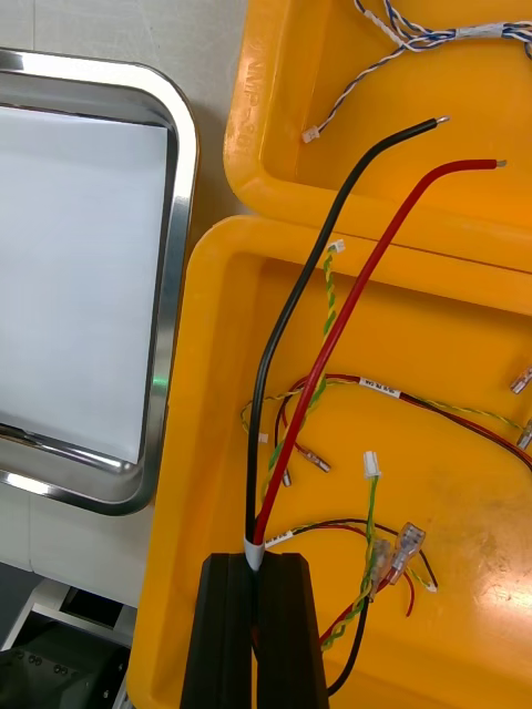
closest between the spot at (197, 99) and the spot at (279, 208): the spot at (279, 208)
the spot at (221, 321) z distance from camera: 20 cm
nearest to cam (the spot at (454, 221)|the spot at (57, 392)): the spot at (454, 221)
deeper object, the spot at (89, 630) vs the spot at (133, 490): the spot at (89, 630)
